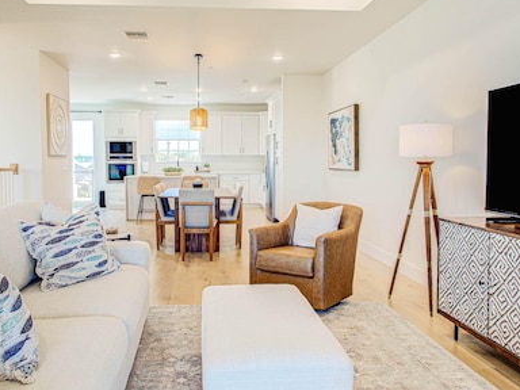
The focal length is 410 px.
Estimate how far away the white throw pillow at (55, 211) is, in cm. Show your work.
Endpoints: (42, 205), (68, 217)
Real size ~ 19.2 cm
Apparent size = sqrt((68 - 42)**2 + (217 - 205)**2) = 29 px
Depth = focal length * real size / apparent size = 410 * 19.2 / 29 = 271.4 cm
